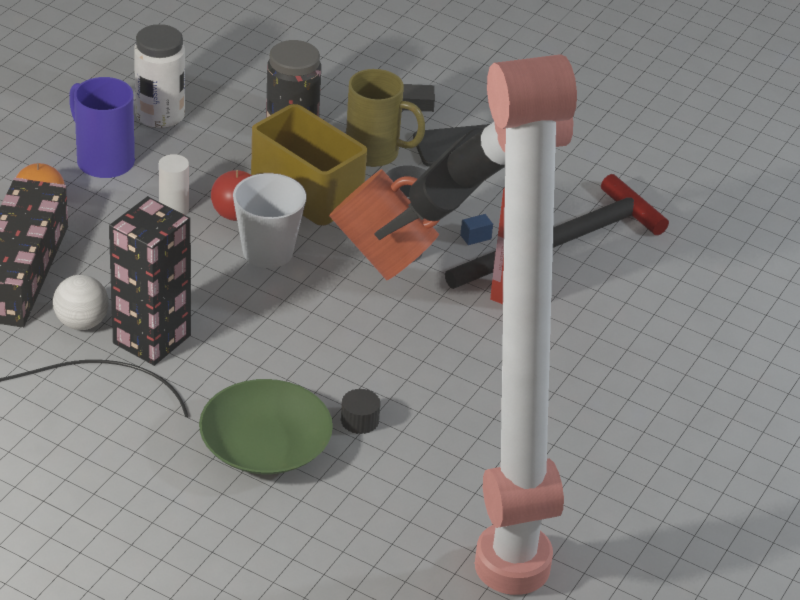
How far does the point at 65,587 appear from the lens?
2303mm

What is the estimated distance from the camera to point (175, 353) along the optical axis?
2.591 meters

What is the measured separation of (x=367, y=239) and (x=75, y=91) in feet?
1.571

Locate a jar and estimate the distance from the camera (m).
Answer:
[293, 77], 2.864 m

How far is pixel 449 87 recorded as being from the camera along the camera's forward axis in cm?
304.1

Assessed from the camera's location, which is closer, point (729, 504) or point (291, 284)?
point (729, 504)

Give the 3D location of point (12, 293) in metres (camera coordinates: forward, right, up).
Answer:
(2.573, -0.463, 0.008)

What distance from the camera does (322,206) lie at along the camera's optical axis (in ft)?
9.088

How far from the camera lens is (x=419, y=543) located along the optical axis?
2383 millimetres

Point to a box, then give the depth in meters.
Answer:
(28, 244), 2.619 meters

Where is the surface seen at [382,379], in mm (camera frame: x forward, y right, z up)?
(2579, -21, -95)

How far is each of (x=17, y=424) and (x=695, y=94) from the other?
44.41 inches

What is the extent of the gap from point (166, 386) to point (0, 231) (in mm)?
296

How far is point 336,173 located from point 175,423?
432 mm

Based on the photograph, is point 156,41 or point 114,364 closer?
point 114,364

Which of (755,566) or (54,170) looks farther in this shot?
(54,170)

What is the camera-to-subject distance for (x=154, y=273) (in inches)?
97.57

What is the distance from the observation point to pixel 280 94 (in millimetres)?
2882

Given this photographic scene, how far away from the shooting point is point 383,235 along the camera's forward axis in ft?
8.345
